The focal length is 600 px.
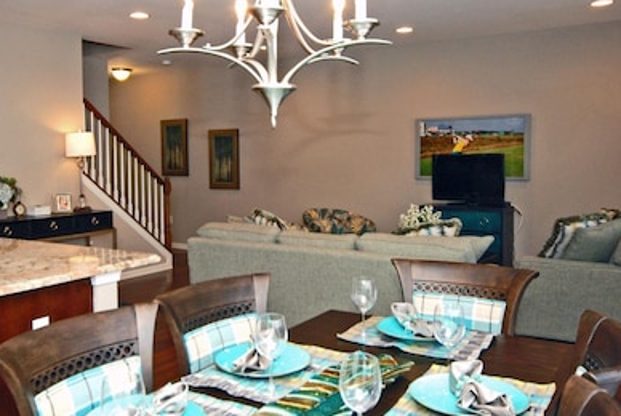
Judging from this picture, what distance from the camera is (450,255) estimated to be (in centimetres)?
372

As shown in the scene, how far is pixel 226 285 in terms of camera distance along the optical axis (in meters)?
2.07

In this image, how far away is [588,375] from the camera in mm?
1314

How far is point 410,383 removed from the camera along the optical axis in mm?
1619

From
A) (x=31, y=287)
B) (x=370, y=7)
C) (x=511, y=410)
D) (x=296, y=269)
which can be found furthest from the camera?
(x=370, y=7)

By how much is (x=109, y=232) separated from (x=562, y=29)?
509 cm

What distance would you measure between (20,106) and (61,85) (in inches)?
20.6

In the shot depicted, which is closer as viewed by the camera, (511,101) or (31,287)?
(31,287)

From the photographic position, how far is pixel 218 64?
8.07m

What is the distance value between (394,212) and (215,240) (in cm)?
321

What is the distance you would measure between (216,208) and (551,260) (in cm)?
510

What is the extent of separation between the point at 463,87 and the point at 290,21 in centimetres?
510

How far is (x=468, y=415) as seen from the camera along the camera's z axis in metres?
1.39

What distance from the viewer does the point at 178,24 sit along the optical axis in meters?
5.34

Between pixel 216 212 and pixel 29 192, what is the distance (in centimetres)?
316

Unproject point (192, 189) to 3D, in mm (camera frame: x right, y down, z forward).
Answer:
(-1719, -270, 8599)

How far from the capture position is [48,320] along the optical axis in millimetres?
2360

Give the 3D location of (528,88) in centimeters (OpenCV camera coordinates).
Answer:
(222, -123, 637)

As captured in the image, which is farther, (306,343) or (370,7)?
(370,7)

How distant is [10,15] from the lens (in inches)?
194

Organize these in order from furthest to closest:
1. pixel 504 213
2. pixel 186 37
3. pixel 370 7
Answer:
pixel 504 213 → pixel 370 7 → pixel 186 37

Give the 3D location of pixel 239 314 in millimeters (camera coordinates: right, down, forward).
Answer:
(-252, 371, 2095)
